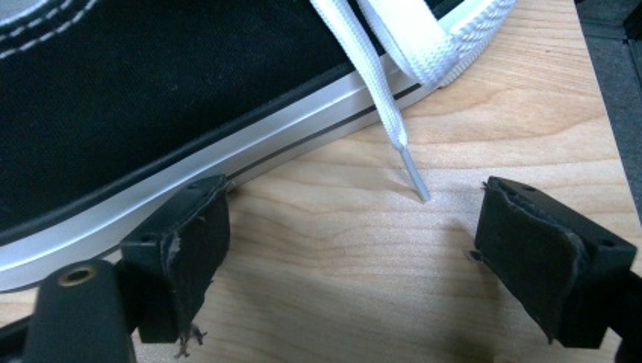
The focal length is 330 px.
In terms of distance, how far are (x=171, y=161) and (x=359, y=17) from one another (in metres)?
0.064

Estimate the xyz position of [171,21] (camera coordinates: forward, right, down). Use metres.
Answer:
(0.072, -0.033, -0.035)

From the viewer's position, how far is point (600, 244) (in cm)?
6.0

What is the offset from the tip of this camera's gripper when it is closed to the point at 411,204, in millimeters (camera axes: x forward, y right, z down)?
(-2, 22, 2)

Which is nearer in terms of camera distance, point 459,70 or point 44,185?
point 44,185

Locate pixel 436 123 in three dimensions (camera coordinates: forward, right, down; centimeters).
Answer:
(12.6, 4.5, -2.2)

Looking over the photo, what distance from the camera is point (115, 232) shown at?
0.081 metres

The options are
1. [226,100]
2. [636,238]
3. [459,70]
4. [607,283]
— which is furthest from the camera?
[459,70]

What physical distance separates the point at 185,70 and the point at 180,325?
56 mm

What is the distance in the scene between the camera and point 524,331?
9.3 cm

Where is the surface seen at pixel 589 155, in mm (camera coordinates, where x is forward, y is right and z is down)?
(119, 98, -9)

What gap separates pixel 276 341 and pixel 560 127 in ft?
0.418

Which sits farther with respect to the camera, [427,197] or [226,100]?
[427,197]

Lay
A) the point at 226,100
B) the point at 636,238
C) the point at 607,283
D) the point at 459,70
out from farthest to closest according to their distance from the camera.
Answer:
the point at 459,70
the point at 636,238
the point at 226,100
the point at 607,283

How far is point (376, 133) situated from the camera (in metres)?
0.124

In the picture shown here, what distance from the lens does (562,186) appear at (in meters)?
0.113

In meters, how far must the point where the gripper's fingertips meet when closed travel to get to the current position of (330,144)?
0.023

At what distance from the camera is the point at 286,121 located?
95mm

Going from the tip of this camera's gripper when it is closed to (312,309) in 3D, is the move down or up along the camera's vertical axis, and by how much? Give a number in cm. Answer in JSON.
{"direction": "down", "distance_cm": 3.1}

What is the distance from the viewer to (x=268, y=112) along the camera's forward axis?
0.296 feet

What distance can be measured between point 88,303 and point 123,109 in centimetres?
4.2

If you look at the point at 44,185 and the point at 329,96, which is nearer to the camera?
the point at 44,185

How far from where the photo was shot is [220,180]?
0.297 feet

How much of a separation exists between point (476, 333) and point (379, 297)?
1.13 inches

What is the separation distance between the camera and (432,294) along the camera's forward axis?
98 mm

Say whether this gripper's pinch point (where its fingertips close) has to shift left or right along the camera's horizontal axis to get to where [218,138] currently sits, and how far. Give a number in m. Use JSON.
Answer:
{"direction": "left", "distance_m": 0.036}

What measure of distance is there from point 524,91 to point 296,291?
0.119 meters
